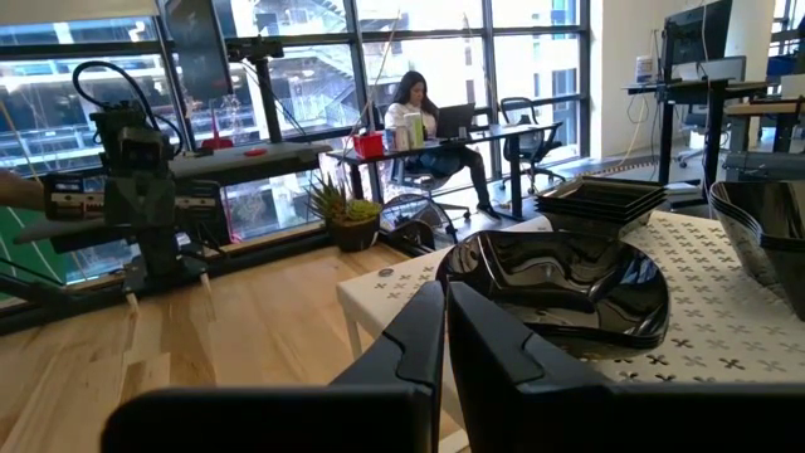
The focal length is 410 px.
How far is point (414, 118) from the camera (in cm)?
263.2
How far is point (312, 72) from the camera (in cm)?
351.8
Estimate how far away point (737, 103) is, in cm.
280.9
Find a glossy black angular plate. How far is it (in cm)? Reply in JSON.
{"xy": [580, 285], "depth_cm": 17.2}
